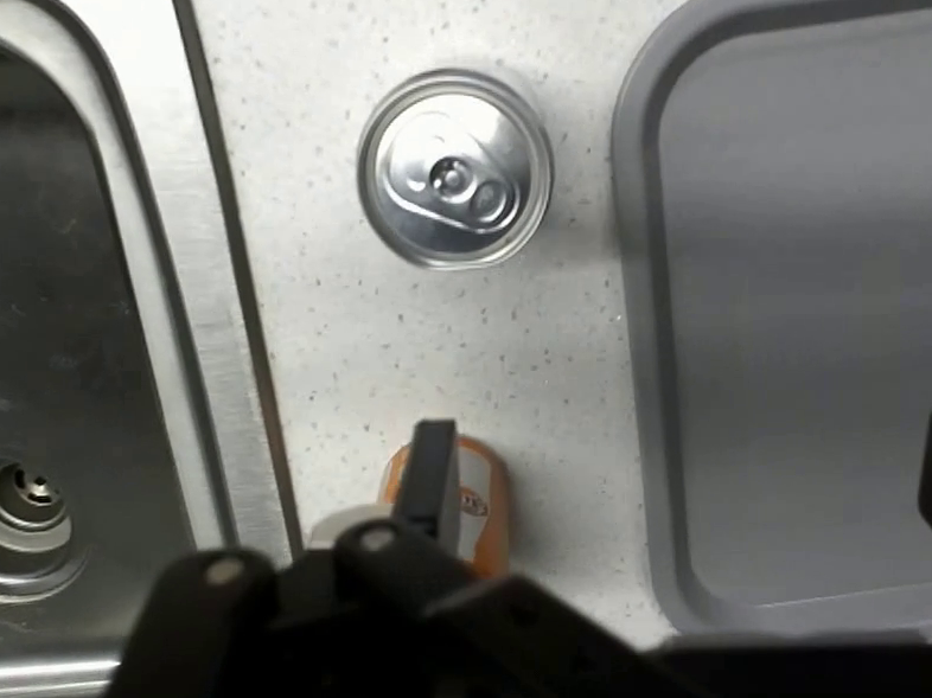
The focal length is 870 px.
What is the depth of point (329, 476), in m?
0.39
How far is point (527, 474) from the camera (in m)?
0.40
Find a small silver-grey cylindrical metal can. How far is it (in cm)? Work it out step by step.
Location: (454, 155)
Opposite edges: (359, 168), (551, 168)
Apparent size = 551 - 359 = 192 px
Physical size ≈ 5.3 cm
Depth = focal length × physical size / apparent size = 870 × 5.3 / 192 = 24.0 cm
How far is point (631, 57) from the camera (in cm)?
32.8
